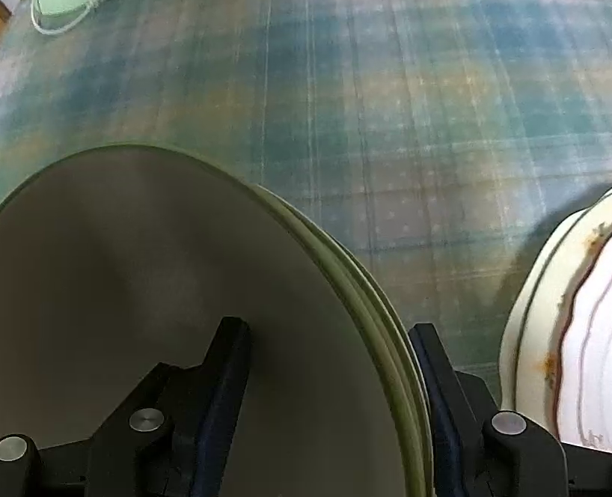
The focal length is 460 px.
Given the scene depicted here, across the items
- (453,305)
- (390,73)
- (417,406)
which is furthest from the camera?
(390,73)

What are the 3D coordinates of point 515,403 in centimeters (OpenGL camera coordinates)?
(8.8, -6.8, -17.5)

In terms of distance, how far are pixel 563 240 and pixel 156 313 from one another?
0.178 metres

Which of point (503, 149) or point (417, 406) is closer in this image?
point (417, 406)

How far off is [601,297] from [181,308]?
17.1 cm

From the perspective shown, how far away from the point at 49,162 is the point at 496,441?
36.2 centimetres

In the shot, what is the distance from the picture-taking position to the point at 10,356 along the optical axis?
0.112m

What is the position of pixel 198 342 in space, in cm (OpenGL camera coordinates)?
(-3.0, -2.7, -12.6)

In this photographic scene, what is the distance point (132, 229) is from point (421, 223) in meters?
0.179

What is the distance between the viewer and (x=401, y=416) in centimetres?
6.4

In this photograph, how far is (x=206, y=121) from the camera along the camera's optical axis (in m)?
0.304

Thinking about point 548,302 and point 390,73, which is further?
point 390,73

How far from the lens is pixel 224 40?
0.328 metres

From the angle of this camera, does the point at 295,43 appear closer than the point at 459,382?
No

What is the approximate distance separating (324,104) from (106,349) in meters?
0.217

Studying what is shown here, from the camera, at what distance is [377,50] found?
0.975 ft

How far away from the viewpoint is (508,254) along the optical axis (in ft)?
0.776

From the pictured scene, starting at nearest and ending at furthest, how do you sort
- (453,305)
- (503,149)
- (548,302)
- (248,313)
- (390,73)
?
(248,313) < (548,302) < (453,305) < (503,149) < (390,73)

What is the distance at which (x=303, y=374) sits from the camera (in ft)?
0.354

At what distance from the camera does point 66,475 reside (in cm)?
6.8

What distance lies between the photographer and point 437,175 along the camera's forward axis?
259 mm

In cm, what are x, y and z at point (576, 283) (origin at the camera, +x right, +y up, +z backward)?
(12.1, -1.7, -18.2)

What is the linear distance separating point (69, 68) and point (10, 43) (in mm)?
137
